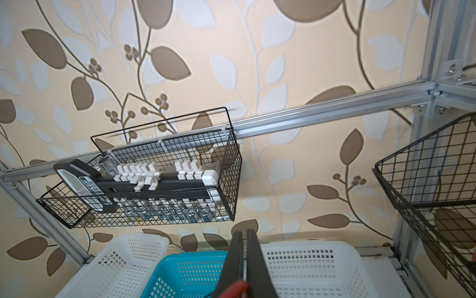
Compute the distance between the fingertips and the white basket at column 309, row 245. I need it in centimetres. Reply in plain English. 40.7 cm in a straight line.
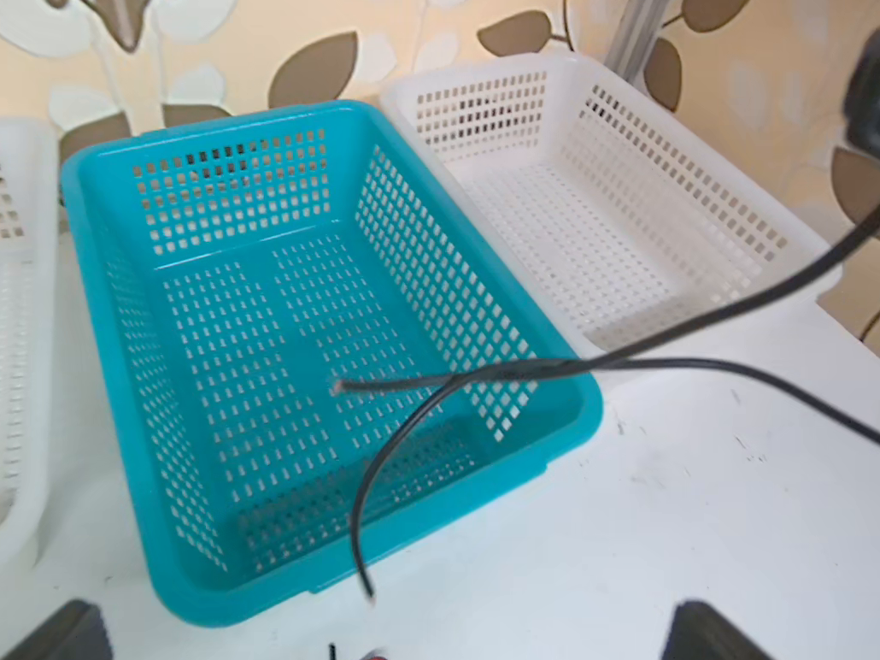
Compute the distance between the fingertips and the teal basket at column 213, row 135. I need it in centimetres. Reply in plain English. 43.8 cm in a straight line.
